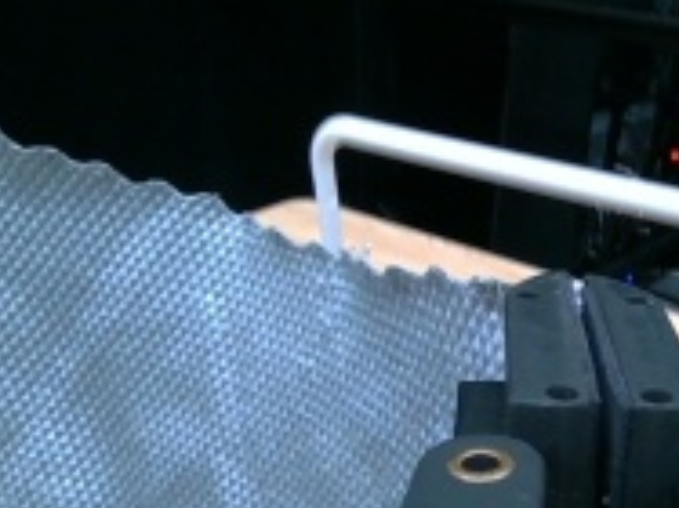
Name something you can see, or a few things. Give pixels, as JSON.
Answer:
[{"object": "cloth", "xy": [110, 426]}, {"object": "rack", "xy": [542, 179]}]

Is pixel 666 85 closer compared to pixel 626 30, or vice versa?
pixel 626 30

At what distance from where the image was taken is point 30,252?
0.629ft

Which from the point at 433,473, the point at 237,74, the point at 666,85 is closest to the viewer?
the point at 433,473

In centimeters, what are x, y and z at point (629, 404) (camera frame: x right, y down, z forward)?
(2.8, 1.5, 7.2)

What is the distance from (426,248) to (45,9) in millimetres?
864

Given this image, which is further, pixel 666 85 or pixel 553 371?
pixel 666 85

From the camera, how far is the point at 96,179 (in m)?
0.189

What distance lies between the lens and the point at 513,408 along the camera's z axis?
76 mm

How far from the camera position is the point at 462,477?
6.8cm

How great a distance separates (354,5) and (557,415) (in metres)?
1.645

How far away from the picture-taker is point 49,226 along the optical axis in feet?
0.628

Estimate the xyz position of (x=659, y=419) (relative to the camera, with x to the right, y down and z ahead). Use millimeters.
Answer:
(30, 16, 71)

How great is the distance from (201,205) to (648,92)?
189.5cm

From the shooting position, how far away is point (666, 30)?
1.063m

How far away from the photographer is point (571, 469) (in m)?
0.076

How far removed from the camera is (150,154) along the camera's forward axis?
1.470 m
